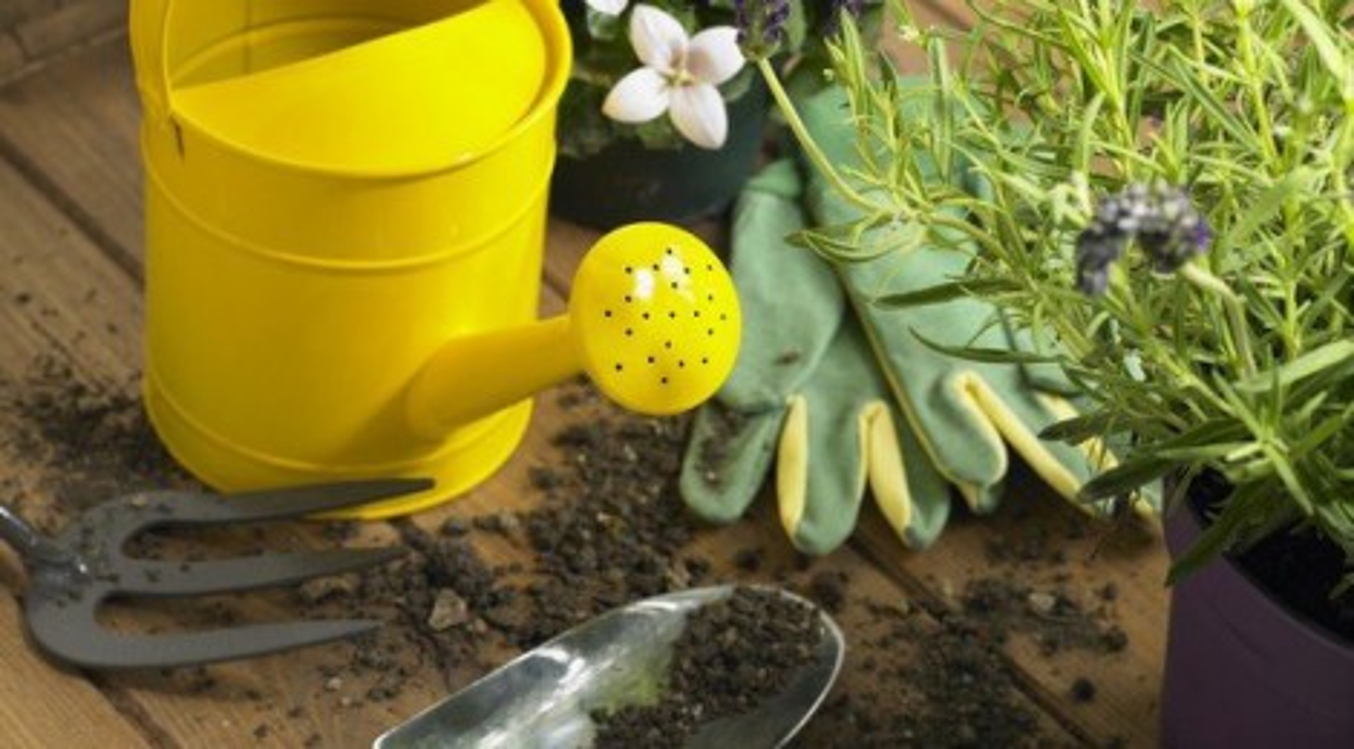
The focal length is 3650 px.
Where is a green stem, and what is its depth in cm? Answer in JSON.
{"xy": [810, 142], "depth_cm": 110.7}
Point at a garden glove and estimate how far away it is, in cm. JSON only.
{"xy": [929, 375], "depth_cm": 136.7}
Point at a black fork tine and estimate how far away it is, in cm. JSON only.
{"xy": [177, 646], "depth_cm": 126.7}
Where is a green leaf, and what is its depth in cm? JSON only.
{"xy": [946, 292], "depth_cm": 114.5}
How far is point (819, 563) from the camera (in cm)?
134.1
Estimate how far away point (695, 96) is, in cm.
122.5
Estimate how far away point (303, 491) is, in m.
1.322
